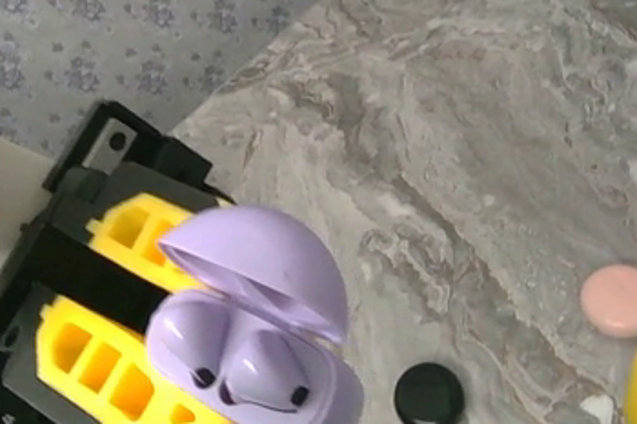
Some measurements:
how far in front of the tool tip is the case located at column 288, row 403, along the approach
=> Estimated 1.1 inches.
